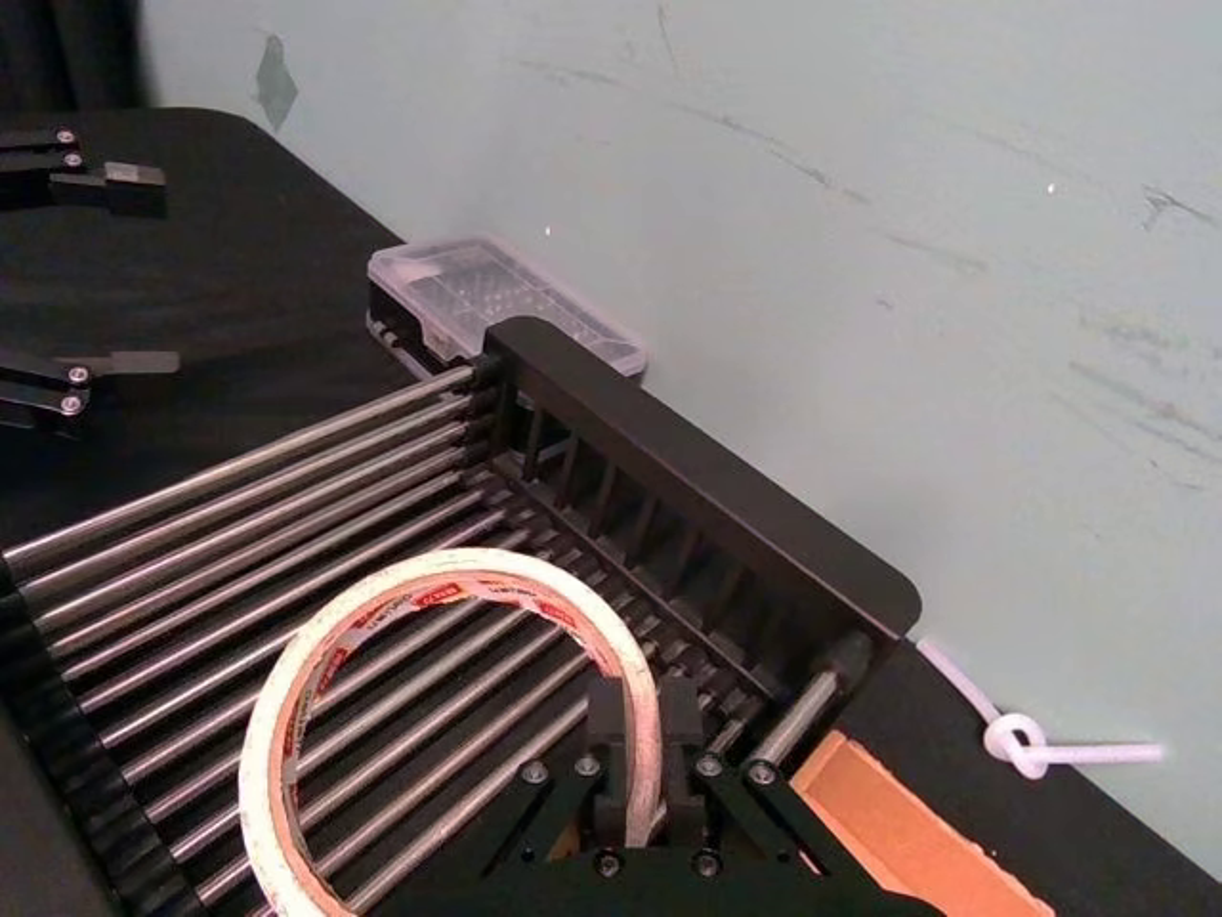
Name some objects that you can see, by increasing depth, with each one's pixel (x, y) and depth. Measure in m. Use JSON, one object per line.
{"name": "black metal dish rack", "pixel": [134, 656], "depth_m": 0.275}
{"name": "clear plastic box", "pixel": [455, 291], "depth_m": 0.432}

